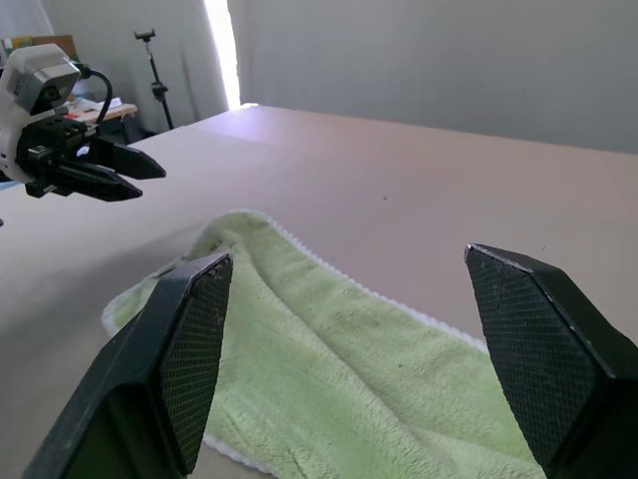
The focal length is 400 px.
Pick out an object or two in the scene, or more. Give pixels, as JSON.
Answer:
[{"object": "tripod", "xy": [150, 60]}]

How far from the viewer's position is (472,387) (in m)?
0.241

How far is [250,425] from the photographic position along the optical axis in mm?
235

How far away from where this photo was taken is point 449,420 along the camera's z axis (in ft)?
0.728

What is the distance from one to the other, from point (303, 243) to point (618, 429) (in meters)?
0.359

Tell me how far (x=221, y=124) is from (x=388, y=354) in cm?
72.5

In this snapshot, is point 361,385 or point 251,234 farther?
point 251,234

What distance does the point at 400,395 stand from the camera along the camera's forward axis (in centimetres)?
23.9

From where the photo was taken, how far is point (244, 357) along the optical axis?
0.917 ft

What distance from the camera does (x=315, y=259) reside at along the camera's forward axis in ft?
1.252

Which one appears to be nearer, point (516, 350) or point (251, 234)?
point (516, 350)

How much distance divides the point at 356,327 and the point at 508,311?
0.221 meters

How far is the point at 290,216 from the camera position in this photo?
18.45 inches

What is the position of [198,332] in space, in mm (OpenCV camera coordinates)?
(-22, 18, 76)

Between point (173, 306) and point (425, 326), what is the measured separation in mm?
250

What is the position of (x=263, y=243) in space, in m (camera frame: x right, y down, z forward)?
(-0.052, 0.005, 0.407)

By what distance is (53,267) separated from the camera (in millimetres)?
427

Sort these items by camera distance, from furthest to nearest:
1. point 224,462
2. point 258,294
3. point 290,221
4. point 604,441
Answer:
point 290,221 → point 258,294 → point 224,462 → point 604,441
